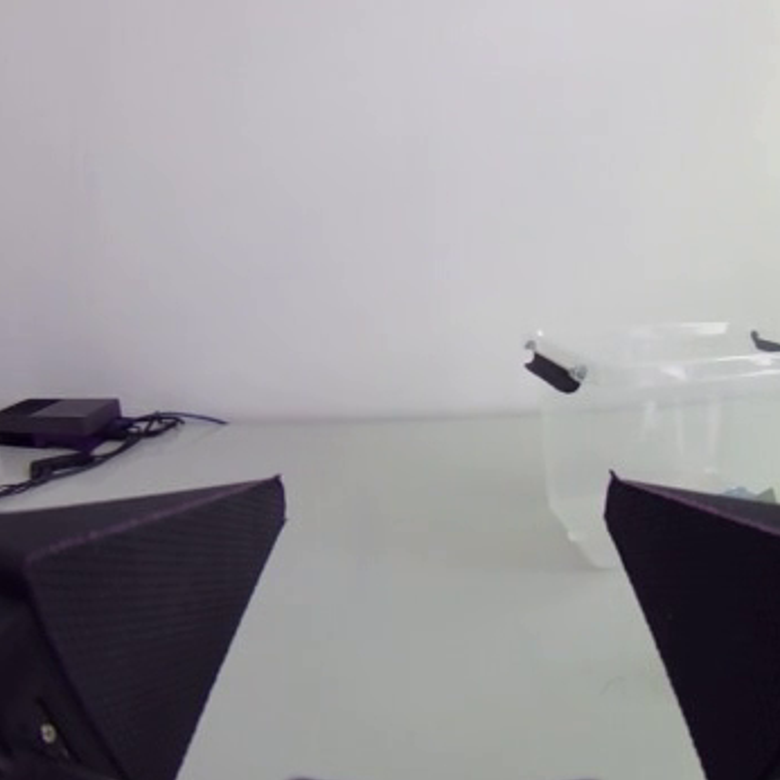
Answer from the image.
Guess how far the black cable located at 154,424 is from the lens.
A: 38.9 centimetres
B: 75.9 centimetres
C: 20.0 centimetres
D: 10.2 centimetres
B
